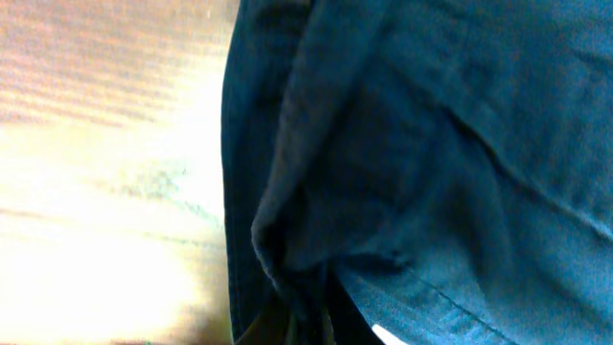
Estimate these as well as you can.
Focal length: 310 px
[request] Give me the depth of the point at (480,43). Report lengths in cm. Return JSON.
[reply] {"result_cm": 16.0}
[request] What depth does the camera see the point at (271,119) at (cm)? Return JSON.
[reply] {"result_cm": 17.0}
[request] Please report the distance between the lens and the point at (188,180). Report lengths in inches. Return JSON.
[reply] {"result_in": 7.5}
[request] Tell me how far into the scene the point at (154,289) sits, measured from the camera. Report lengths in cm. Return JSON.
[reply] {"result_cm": 22.9}
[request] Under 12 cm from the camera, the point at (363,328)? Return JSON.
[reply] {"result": true}
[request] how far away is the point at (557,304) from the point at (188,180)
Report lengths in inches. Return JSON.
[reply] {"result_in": 9.7}
